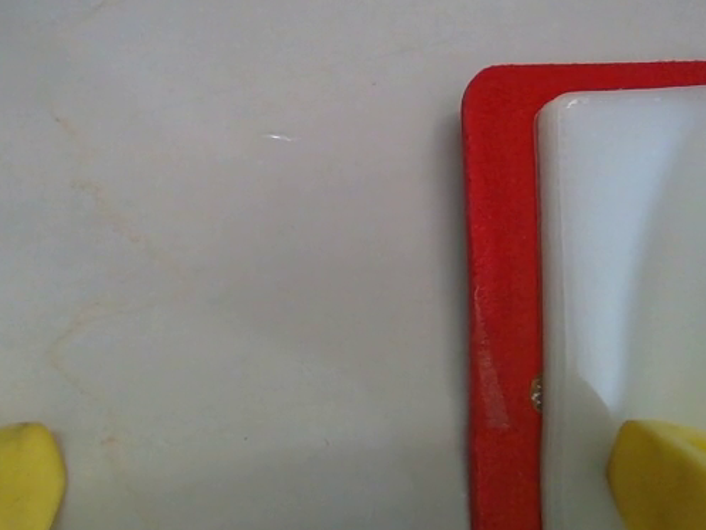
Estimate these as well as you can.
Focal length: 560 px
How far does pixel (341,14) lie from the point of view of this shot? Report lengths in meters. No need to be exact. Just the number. 0.09
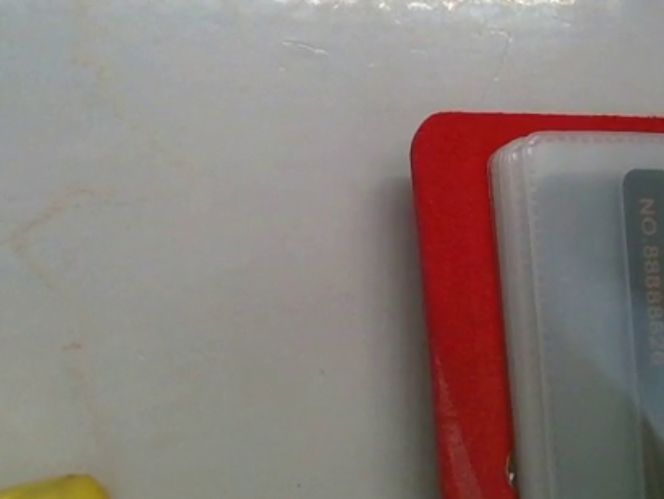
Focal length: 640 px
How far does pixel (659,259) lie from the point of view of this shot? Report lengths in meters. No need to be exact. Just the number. 0.09
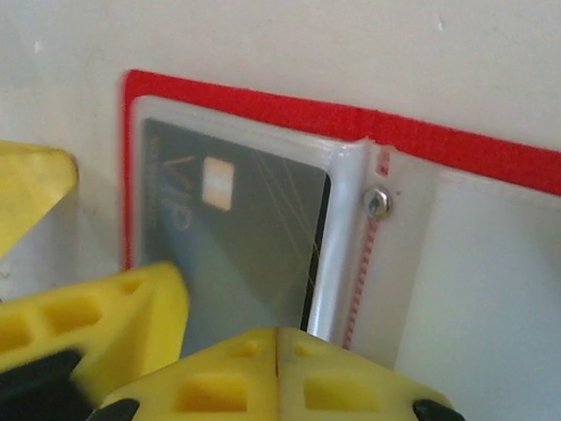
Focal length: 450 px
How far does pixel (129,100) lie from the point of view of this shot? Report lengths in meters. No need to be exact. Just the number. 0.14
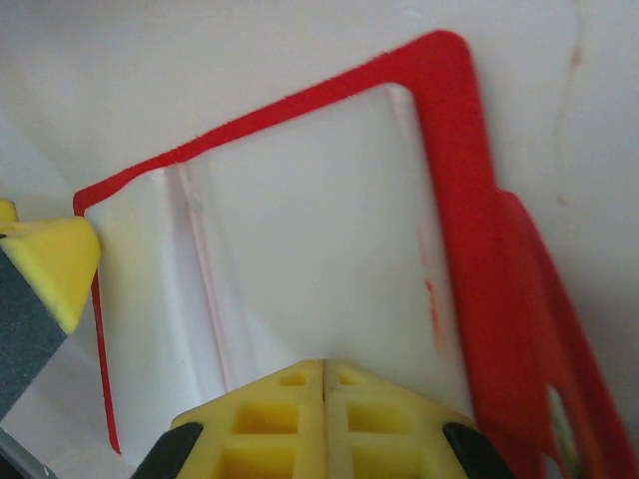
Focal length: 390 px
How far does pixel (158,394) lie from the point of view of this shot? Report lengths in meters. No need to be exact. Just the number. 0.13
